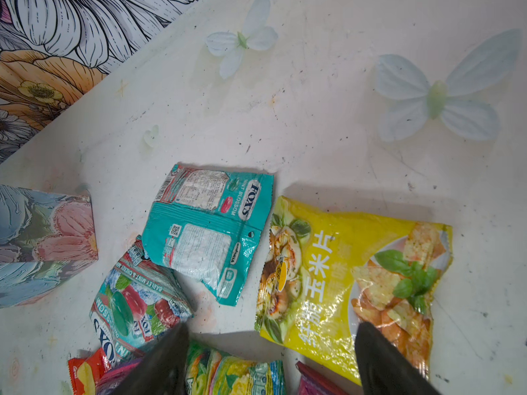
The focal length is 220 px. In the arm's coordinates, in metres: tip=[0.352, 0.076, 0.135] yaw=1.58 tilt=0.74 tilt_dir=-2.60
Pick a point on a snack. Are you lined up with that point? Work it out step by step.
Snack: at (353, 268)
Going straight down, the gripper lands at: (323, 291)
Gap right in the picture ≈ 0.022 m
Gap up in the picture ≈ 0.017 m
Picture right, in the arm's axes = (cos(yaw), sin(yaw)) = (cos(1.58), sin(1.58)) = (-0.009, 1.000)
Picture up, in the arm's axes = (-sin(yaw), cos(yaw)) = (-1.000, -0.009)
Move = gap right × picture right + gap up × picture up = 0.022 × (-0.009, 1.000) + 0.017 × (-1.000, -0.009) = (-0.017, 0.022) m
Target = tip + move = (0.352, 0.076) + (-0.017, 0.022) = (0.335, 0.098) m
Distance to move = √((-0.017)² + 0.022²) = 0.028 m
Lined up (within 0.02 m)? 0.028 ≥ 0.02, so no
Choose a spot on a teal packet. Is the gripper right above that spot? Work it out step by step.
Teal packet: at (209, 213)
Going straight down, the gripper lands at: (323, 291)
Gap right in the picture ≈ -0.120 m
Gap up in the picture ≈ 0.063 m
Picture right, in the arm's axes = (cos(yaw), sin(yaw)) = (cos(1.58), sin(1.58)) = (-0.009, 1.000)
Picture up, in the arm's axes = (-sin(yaw), cos(yaw)) = (-1.000, -0.009)
Move = gap right × picture right + gap up × picture up = -0.120 × (-0.009, 1.000) + 0.063 × (-1.000, -0.009) = (-0.062, -0.121) m
Target = tip + move = (0.352, 0.076) + (-0.062, -0.121) = (0.290, -0.045) m
Distance to move = √((-0.062)² + (-0.121)²) = 0.136 m
Lined up (within 0.02 m)? 0.136 ≥ 0.02, so no
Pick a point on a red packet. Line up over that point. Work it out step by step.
Red packet: at (87, 370)
Going straight down, the gripper lands at: (323, 291)
Gap right in the picture ≈ -0.327 m
Gap up in the picture ≈ -0.126 m
Picture right, in the arm's axes = (cos(yaw), sin(yaw)) = (cos(1.58), sin(1.58)) = (-0.009, 1.000)
Picture up, in the arm's axes = (-sin(yaw), cos(yaw)) = (-1.000, -0.009)
Move = gap right × picture right + gap up × picture up = -0.327 × (-0.009, 1.000) + (-0.126) × (-1.000, -0.009) = (0.129, -0.326) m
Target = tip + move = (0.352, 0.076) + (0.129, -0.326) = (0.481, -0.250) m
Distance to move = √(0.129² + (-0.326)²) = 0.351 m
Lined up before the move (within 0.02 m)? 0.351 ≥ 0.02, so no
